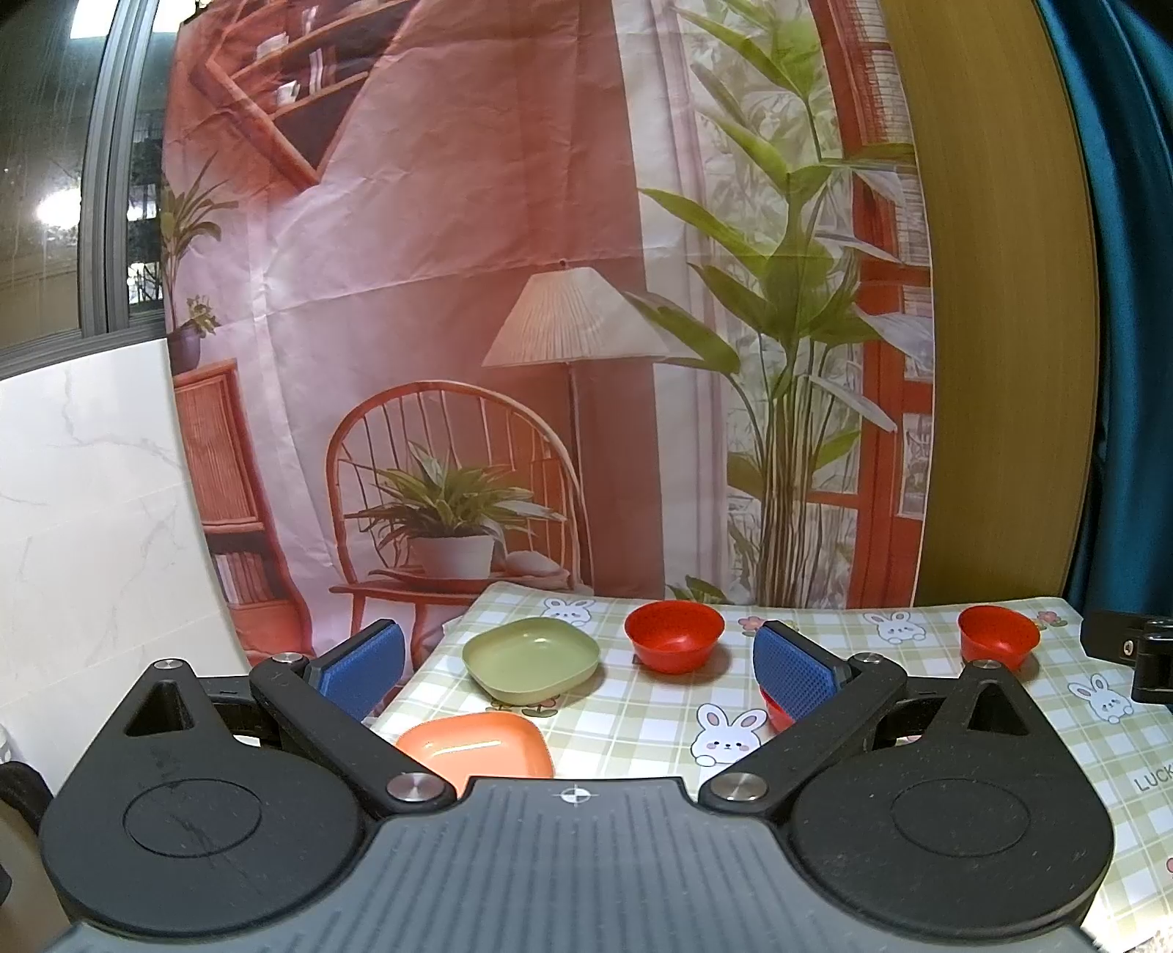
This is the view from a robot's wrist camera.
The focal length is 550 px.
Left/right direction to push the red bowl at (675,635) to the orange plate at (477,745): left.
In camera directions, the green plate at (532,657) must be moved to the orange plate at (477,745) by 4.1 cm left, 3.8 cm down and 16.6 cm back.
